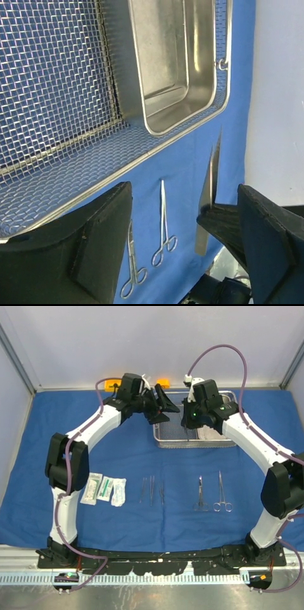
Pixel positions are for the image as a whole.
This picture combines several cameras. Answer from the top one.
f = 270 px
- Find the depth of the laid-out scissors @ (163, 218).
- 45.4 centimetres.
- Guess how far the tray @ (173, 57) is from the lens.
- 37.0 centimetres.
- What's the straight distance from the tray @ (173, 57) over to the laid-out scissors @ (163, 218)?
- 25.3 centimetres.
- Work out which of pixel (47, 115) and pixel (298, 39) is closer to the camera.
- Pixel (47, 115).
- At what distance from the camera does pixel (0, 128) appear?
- 22.8 centimetres.
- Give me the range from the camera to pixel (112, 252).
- 10.9 centimetres.
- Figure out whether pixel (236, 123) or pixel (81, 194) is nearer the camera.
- Pixel (81, 194).
